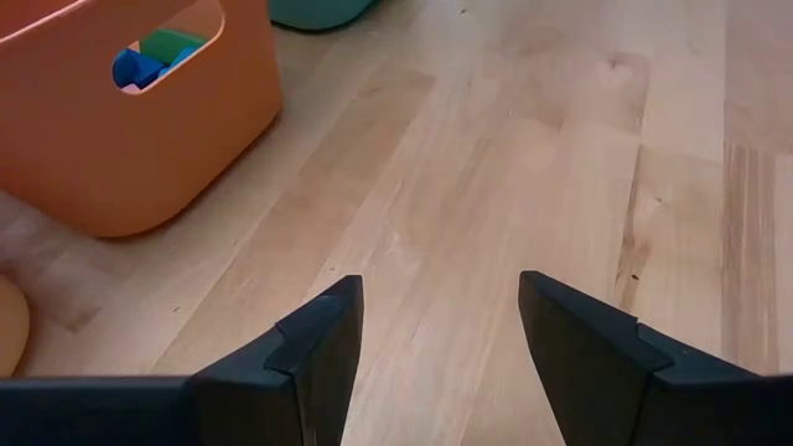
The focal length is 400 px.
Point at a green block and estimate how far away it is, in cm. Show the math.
Pixel: (164, 43)
Endpoints: (167, 63), (175, 31)
Size in the image = √((175 − 167)² + (63 − 31)²) = 33 px
Actual size ≈ 2.4 cm
Distance = focal length × actual size ÷ size in the image = 400 × 2.4 ÷ 33 = 29.1 cm
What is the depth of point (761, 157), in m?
0.239
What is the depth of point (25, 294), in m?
0.206
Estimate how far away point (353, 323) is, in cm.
9.3
